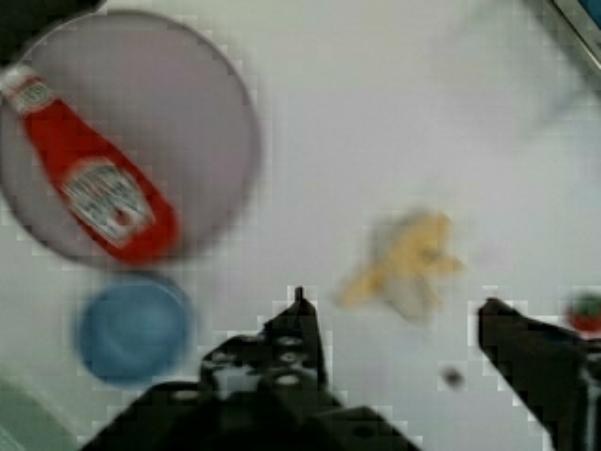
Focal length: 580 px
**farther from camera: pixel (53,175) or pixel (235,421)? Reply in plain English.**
That would be pixel (53,175).

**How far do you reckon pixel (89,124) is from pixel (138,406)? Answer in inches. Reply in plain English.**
I get 19.5 inches.

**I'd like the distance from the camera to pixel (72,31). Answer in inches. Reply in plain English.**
It's roughly 21.2 inches from the lens.

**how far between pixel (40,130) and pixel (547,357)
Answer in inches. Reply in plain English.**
About 19.8 inches, straight-line.

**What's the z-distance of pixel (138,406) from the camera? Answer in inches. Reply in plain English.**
It's 4.0 inches away.

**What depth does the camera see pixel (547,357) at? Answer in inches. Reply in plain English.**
5.5 inches or so.

